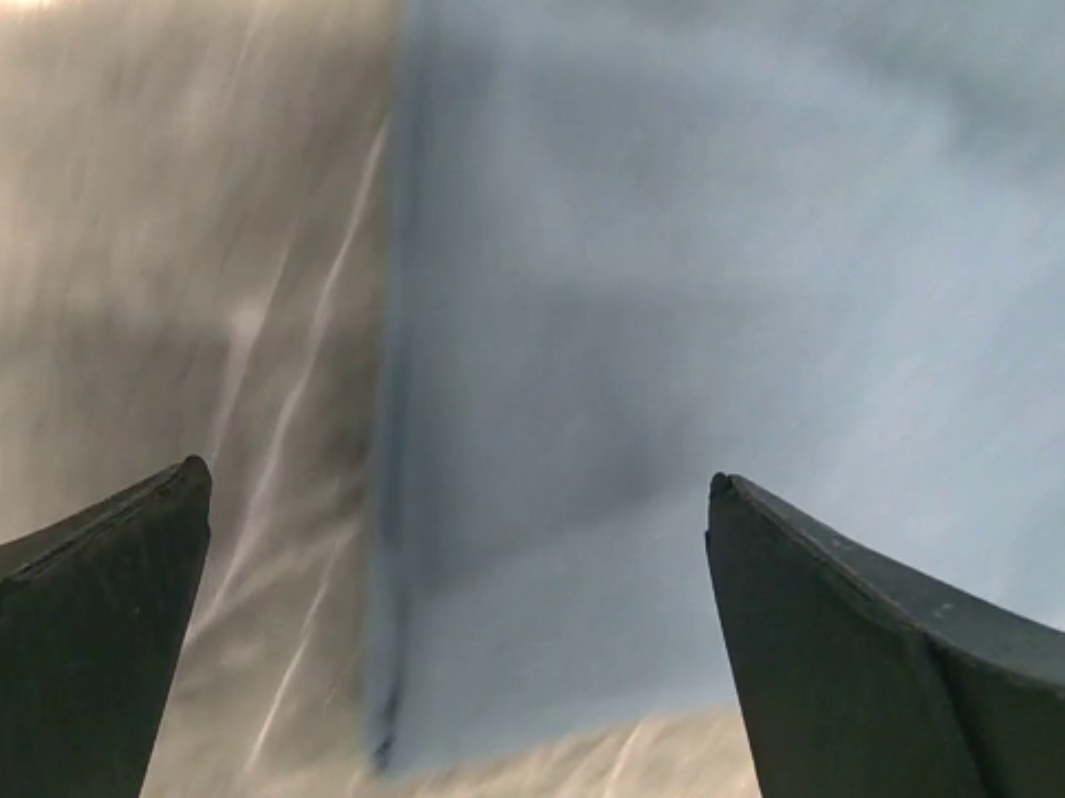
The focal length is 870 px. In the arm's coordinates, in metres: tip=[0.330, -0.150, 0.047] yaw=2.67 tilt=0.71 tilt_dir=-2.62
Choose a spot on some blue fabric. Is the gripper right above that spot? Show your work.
Blue fabric: at (794, 155)
Where the gripper would land: (393, 427)
Error right in the image ≈ 0.096 m
Error up in the image ≈ 0.054 m
Image right, in the arm's axes = (cos(yaw), sin(yaw)) = (cos(2.67), sin(2.67)) = (-0.891, 0.454)
Image up, in the arm's axes = (-sin(yaw), cos(yaw)) = (-0.454, -0.891)
Move = error right × image right + error up × image up = 0.096 × (-0.891, 0.454) + 0.054 × (-0.454, -0.891) = (-0.110, -0.005) m
Goal = tip + move = (0.330, -0.150) + (-0.110, -0.005) = (0.220, -0.155) m
Distance to move = √((-0.110)² + (-0.005)²) = 0.110 m
Lined up (within 0.02 m)? 0.110 ≥ 0.02, so no
